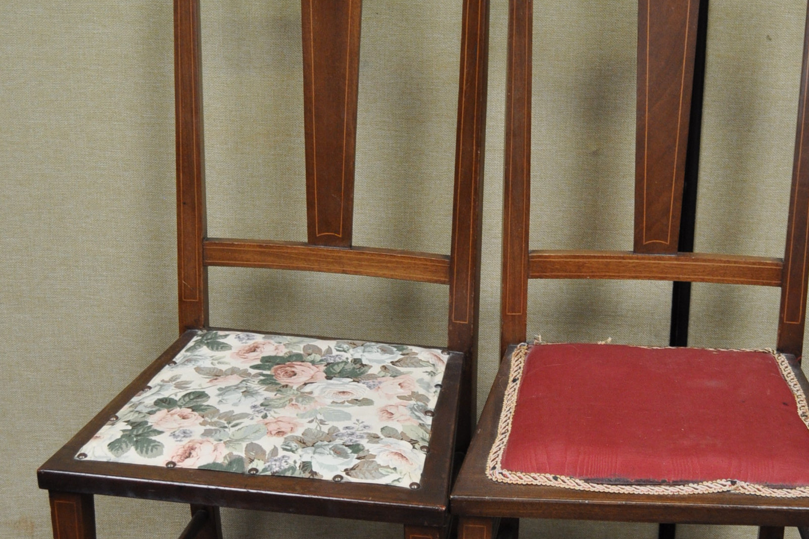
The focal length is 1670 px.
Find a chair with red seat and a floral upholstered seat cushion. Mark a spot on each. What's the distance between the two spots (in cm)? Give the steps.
Chair with red seat: pixel (659, 394), depth ≈ 163.6 cm
Floral upholstered seat cushion: pixel (283, 409), depth ≈ 162.4 cm
Difference across the image ≈ 36.7 cm
Depth difference = 163.6 − 162.4 = 1.2 cm
Total distance = √(difference across the image² + depth difference²) = √(36.7² + 1.2²) = 36.7 cm
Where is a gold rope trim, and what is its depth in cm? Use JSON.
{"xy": [654, 487], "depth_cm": 152.4}
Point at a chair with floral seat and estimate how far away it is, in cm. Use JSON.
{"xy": [289, 382], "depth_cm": 167.9}
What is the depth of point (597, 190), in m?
1.88
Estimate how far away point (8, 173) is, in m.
1.86
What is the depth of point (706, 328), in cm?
194.5
